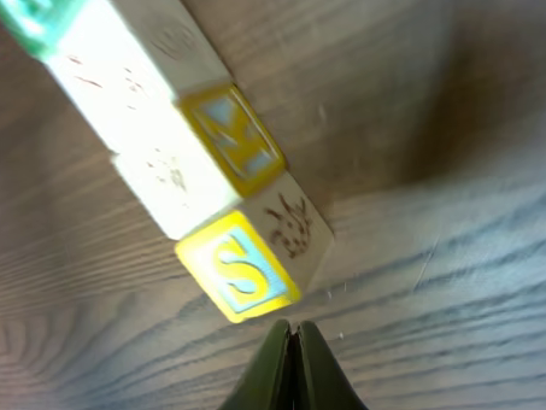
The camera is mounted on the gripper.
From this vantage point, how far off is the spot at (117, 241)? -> About 18 cm.
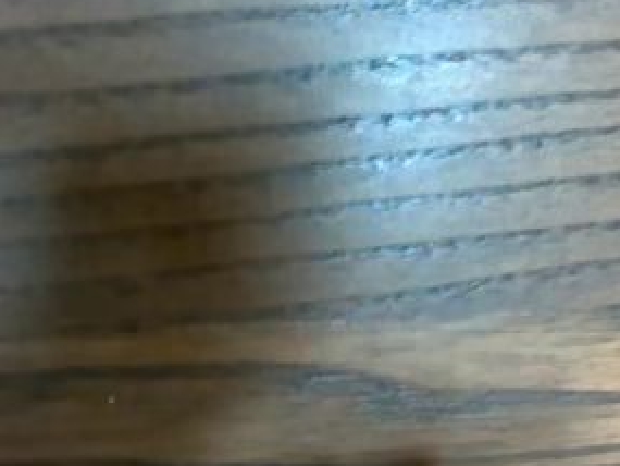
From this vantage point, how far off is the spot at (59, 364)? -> About 10 cm.
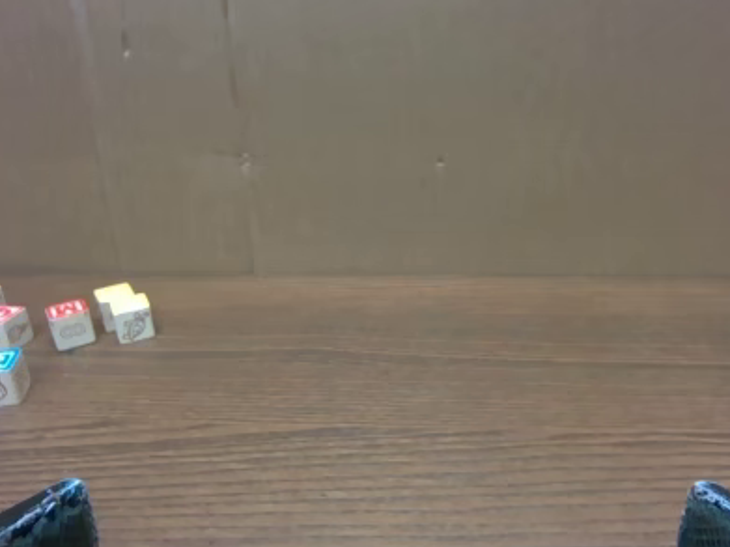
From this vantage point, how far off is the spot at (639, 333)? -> About 51 cm.
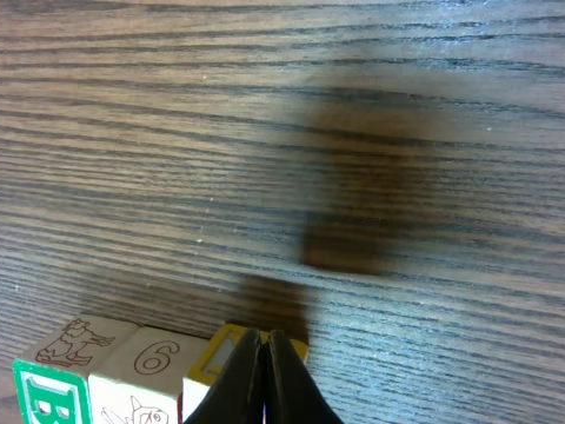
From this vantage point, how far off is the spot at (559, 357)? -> About 11 cm.
